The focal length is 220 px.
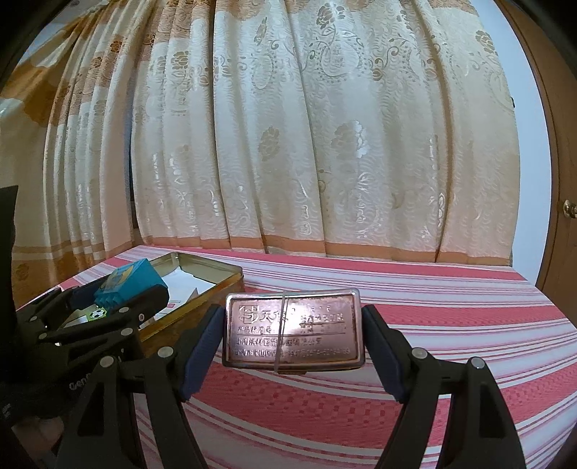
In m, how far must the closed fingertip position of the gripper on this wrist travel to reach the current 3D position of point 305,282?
0.266

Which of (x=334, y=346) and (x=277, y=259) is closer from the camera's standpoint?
(x=334, y=346)

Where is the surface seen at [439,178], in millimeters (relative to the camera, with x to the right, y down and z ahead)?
(312, -148, 373)

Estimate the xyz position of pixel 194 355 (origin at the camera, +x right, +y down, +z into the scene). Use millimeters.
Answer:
(-37, 41, 72)

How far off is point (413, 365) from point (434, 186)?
1.455 ft

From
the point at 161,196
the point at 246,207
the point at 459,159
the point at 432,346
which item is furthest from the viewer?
the point at 161,196

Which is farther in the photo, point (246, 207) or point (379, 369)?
point (246, 207)

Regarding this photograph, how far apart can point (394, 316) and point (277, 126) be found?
435mm

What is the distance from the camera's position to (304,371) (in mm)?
93

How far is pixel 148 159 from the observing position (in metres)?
0.531

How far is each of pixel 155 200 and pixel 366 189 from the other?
0.590 metres

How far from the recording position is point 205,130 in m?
0.456

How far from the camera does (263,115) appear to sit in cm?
44.9

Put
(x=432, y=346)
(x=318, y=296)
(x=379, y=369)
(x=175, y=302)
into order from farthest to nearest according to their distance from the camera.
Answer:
(x=175, y=302) > (x=432, y=346) > (x=318, y=296) > (x=379, y=369)

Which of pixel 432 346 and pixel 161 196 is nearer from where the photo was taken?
pixel 432 346

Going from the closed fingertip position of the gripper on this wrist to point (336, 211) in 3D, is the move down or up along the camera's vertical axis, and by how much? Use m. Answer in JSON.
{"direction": "up", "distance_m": 0.117}

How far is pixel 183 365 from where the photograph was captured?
0.215 ft

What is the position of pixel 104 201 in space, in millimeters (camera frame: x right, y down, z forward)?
(-573, -143, 487)

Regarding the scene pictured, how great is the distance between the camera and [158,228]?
617 mm

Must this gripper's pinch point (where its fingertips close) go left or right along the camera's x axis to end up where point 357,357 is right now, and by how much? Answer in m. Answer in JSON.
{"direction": "right", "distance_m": 0.030}

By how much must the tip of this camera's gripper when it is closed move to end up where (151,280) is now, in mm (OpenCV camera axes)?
(-107, -13, 13)

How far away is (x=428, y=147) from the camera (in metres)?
0.356

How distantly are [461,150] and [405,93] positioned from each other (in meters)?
0.167

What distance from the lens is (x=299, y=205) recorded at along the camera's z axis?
1.582 ft

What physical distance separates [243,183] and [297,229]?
16.3 centimetres

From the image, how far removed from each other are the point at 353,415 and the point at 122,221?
2.596 feet

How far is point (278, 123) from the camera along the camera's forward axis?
0.429 metres
